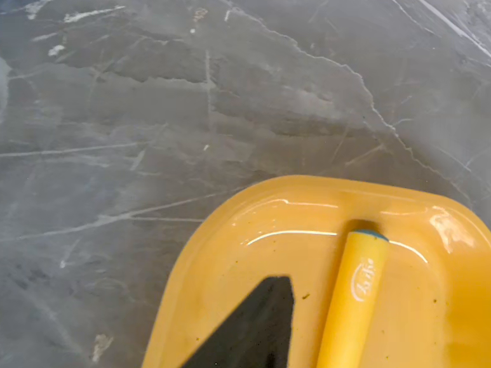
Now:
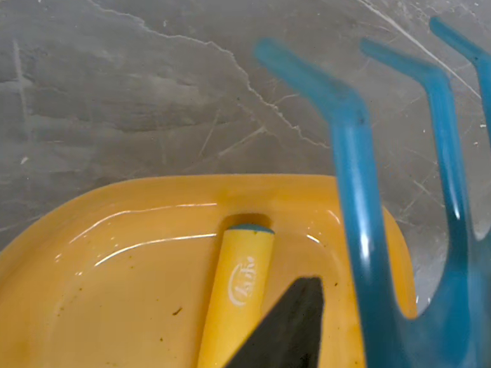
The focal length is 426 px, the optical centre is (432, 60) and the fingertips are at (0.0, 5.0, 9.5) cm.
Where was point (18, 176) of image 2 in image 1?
[201, 160]
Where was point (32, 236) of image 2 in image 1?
[223, 211]
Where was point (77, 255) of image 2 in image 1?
[241, 233]
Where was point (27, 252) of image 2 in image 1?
[218, 223]
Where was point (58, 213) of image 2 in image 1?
[241, 194]
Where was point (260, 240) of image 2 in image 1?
[378, 245]
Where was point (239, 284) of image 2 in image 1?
[360, 282]
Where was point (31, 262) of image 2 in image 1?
[217, 232]
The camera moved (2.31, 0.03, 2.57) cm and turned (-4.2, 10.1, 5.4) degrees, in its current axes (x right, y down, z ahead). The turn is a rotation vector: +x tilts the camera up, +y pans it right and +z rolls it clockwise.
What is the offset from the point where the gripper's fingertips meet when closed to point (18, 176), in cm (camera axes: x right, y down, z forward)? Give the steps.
Match in image 1: (201, 160)
Lens distortion: small
Without the rotation = (201, 160) rotated by (4.2, -10.1, -5.4) degrees = (109, 165)
Shift in x = 109 − 18 = 91 px
Pixels from centre = 109 − 432 = -323 px
Depth = (focal length × move right − pixels from centre × move ahead) / shift = (426 × 2.31 − (-323) × 2.57) / 91 = (984.06 − (-830.11)) / 91 = 1814.17 / 91 = 19.9 cm
Right of the camera ≈ -19.4 cm
Down from the camera ≈ 5.1 cm
From the fingertips = (right, down, depth) − fingertips = (-19.4, 5.1, 19.9) − (0.0, 5.0, 9.5) = (-19.4, 0.1, 10.4) cm
Between the fingers? no
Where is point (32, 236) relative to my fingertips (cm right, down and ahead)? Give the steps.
Match in image 1: (223, 211)
Lens distortion: small
Without the rotation = (223, 211) rotated by (4.2, -10.1, -5.4) degrees = (143, 215)
Shift in x = 143 − 32 = 111 px
Pixels from centre = 143 − 432 = -289 px
Depth = (focal length × move right − pixels from centre × move ahead) / shift = (426 × 2.31 − (-289) × 2.57) / 111 = (984.06 − (-742.73)) / 111 = 1726.79 / 111 = 15.6 cm
Right of the camera ≈ -14.7 cm
Down from the camera ≈ 6.1 cm
From the fingertips = (right, down, depth) − fingertips = (-14.7, 6.1, 15.6) − (0.0, 5.0, 9.5) = (-14.7, 1.1, 6.1) cm
Between the fingers? no
